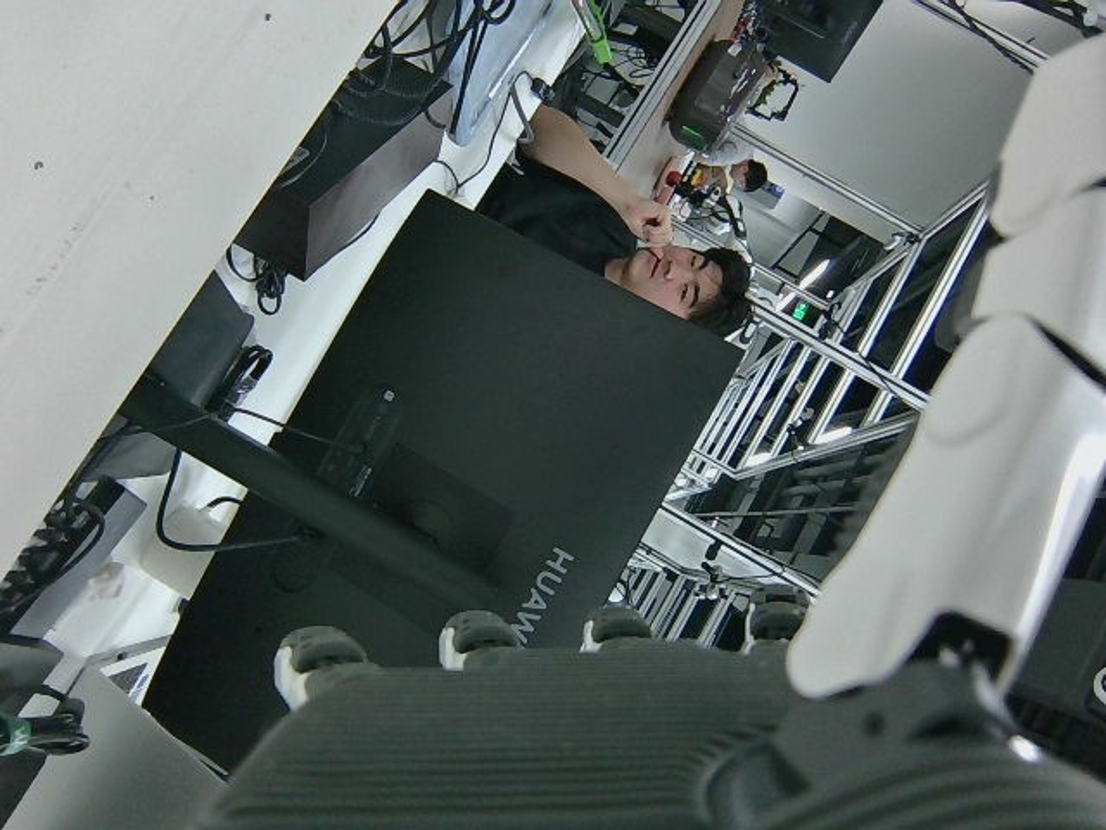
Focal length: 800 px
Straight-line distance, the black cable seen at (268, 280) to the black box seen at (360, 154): 16 cm.
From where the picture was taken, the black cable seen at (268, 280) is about 73 cm away.
